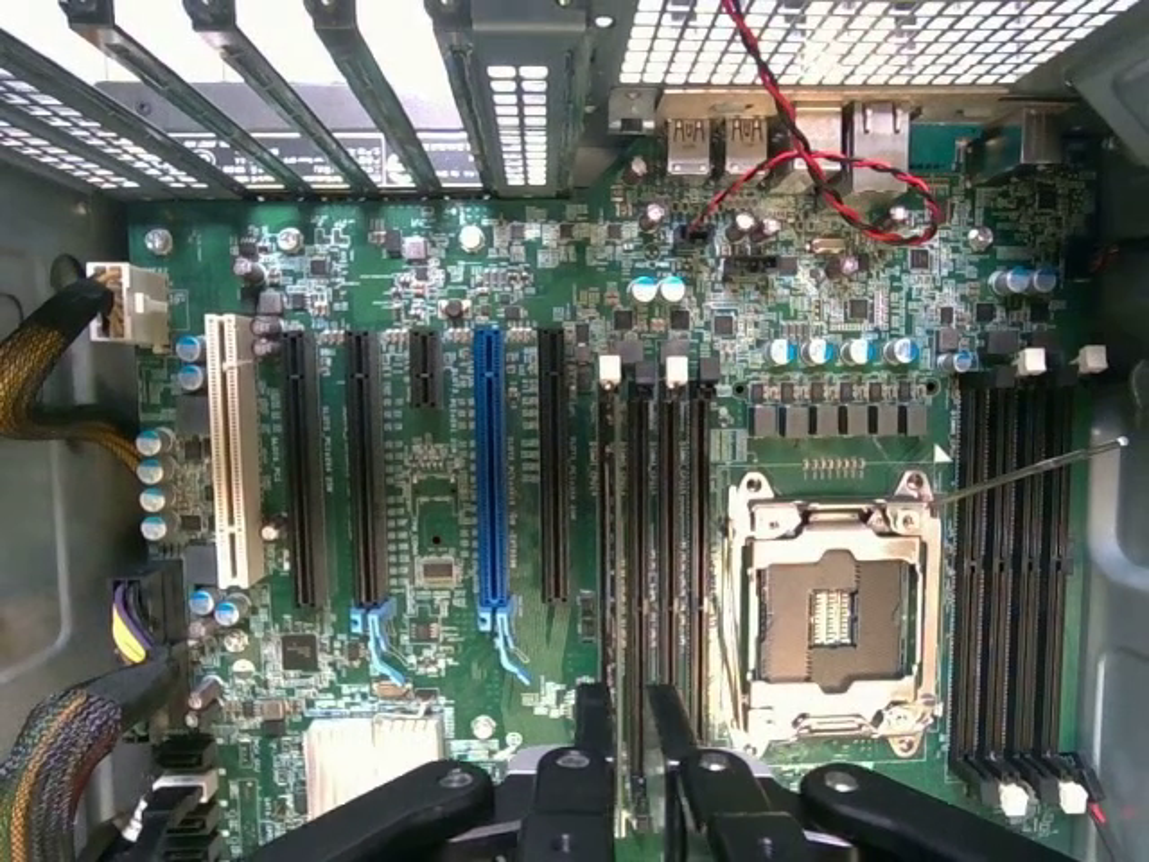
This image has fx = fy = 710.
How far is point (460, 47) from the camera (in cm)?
12.7
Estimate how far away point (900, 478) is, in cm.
24.2
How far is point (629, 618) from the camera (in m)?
0.240
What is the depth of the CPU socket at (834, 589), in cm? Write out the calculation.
Actual span ≈ 8.3 cm
Edge pixels: (834, 501), (834, 737)
Apparent span = 737 − 501 = 236 px
Depth = focal length × actual span ÷ apparent span = 710 × 8.3 ÷ 236 = 25.0 cm
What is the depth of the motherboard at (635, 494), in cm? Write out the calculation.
Actual span ≈ 31.6 cm
Edge pixels: (143, 506), (1080, 485)
Apparent span = √((1080 − 143)² + (506 − 485)²) = 937 px
Depth = focal length × actual span ÷ apparent span = 710 × 31.6 ÷ 937 = 23.9 cm
